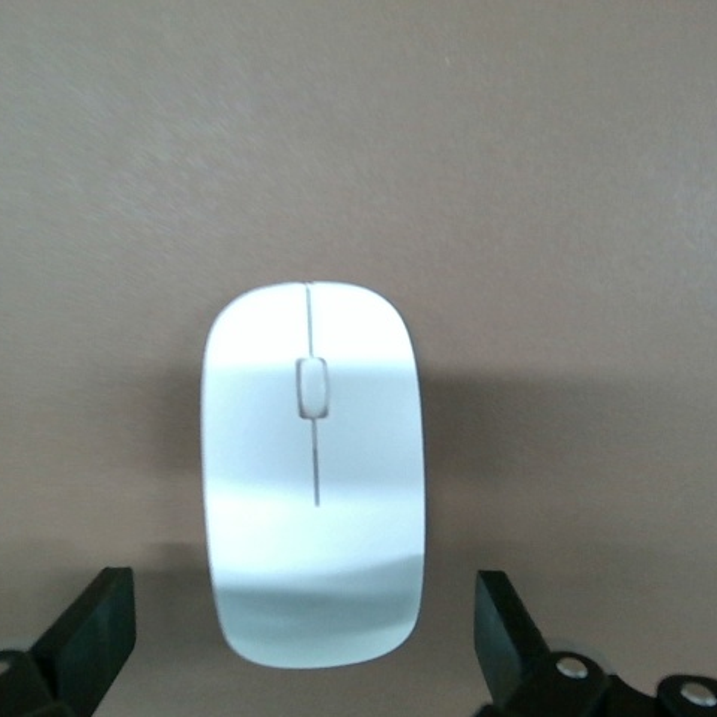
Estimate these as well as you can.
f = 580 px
<question>how far up or down should you move the gripper, in its own frame, to line up on the mouse in millimeters? Digits only. Positive means up.</question>
<answer>46</answer>
<question>The gripper needs to line up with the mouse; what side-to-side move does that take in millimeters? Digits only. Positive means right.</question>
<answer>3</answer>
